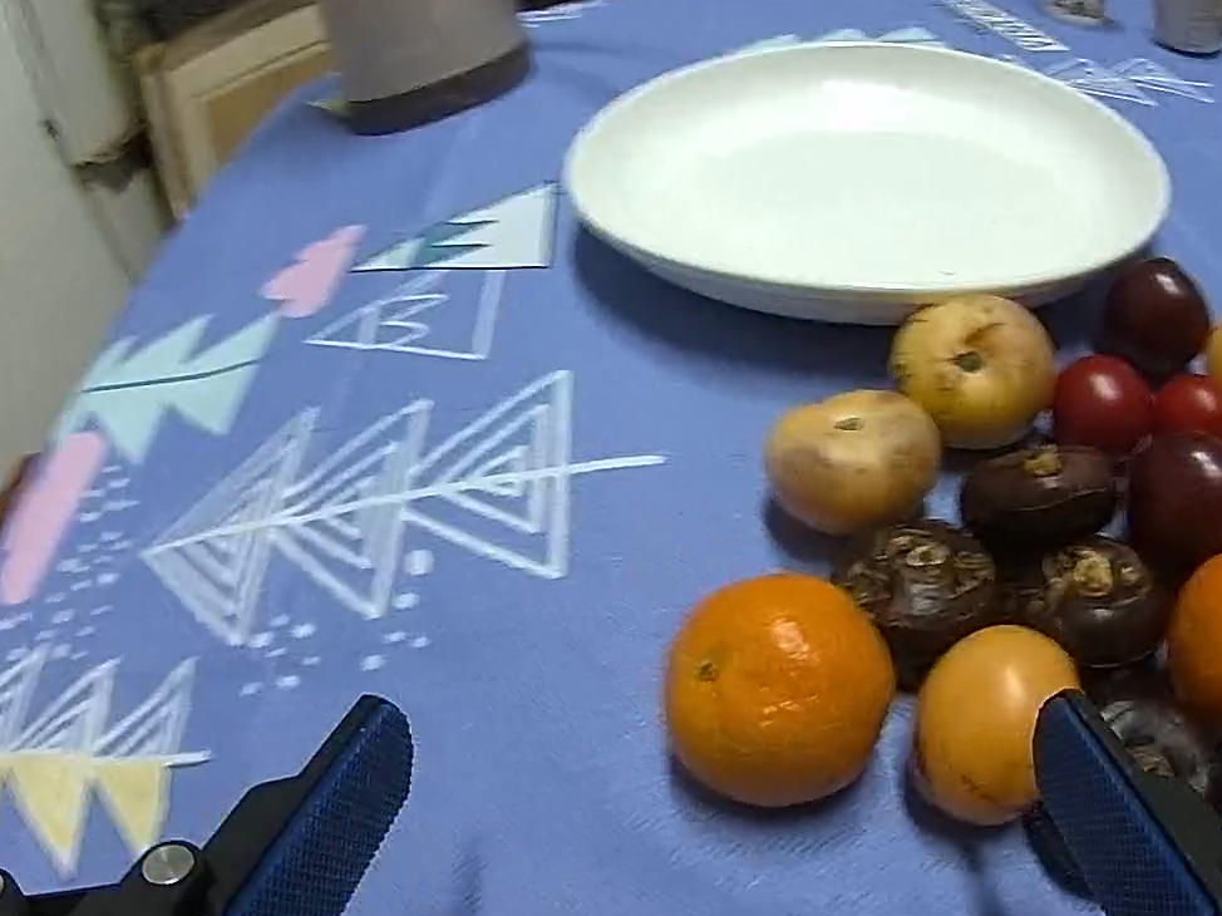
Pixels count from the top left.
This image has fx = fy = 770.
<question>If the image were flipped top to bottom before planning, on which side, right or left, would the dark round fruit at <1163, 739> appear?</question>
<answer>right</answer>
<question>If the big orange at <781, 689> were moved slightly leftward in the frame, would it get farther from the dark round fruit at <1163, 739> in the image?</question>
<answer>yes</answer>
